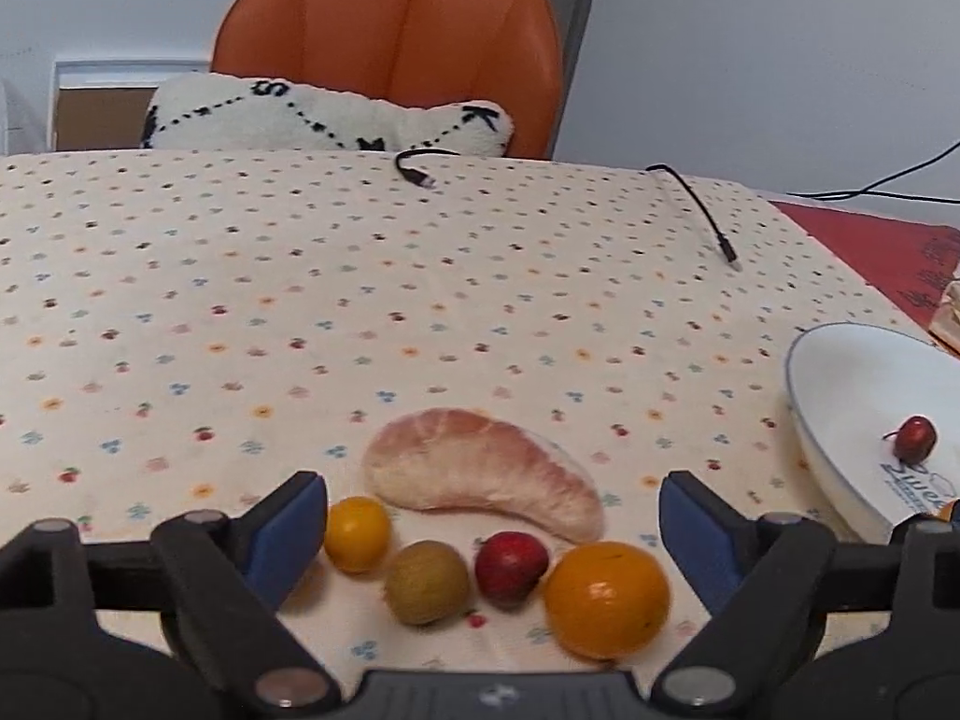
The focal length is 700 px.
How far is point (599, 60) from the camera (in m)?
1.728
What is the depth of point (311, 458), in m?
0.249
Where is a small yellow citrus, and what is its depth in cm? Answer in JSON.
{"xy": [358, 533], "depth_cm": 20.1}
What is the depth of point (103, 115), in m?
1.346
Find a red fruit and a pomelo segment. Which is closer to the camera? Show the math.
Red fruit: at (510, 566), depth ≈ 20.3 cm
Pomelo segment: at (482, 472), depth ≈ 24.4 cm
Comparison: 20.3 < 24.4
Closer to the camera: red fruit
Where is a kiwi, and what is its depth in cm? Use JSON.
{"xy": [428, 583], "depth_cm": 19.1}
